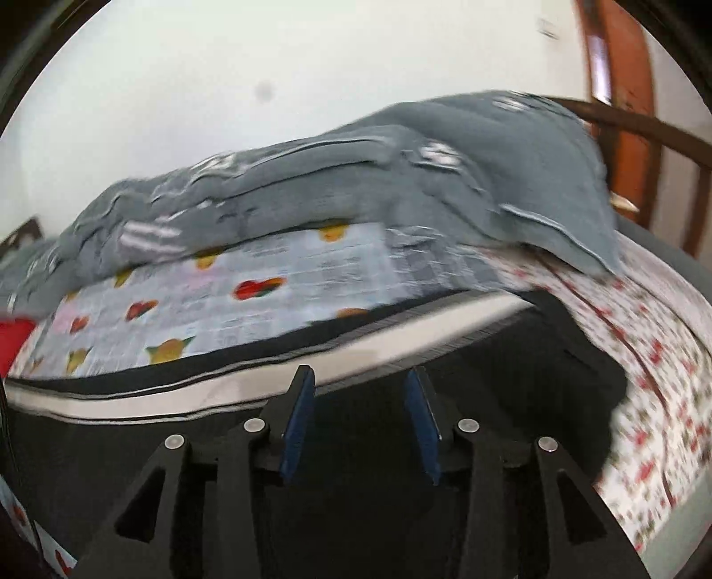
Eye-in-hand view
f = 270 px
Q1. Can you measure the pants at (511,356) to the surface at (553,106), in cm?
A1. Approximately 52.5cm.

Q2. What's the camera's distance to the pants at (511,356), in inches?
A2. It's roughly 7.1in from the lens.

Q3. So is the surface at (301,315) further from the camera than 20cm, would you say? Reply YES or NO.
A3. YES

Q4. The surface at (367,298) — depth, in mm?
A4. Maybe 327mm.

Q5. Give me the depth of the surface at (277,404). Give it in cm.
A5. The surface at (277,404) sits about 8.5cm away.

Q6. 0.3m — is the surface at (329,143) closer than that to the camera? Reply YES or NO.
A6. NO

